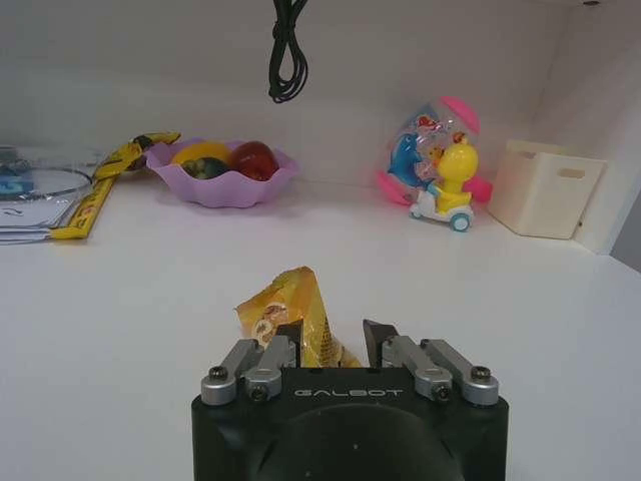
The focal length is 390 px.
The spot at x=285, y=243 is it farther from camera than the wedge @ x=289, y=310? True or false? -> true
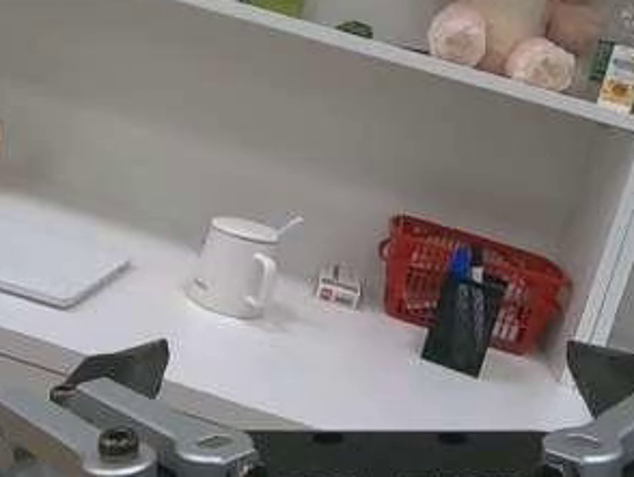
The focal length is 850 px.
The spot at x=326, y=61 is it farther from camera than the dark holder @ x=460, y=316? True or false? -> true
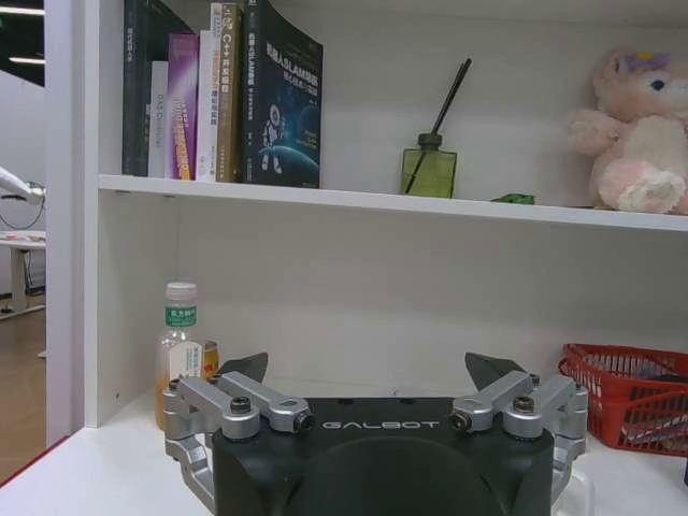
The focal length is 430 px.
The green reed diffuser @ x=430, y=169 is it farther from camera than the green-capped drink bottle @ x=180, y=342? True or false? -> true
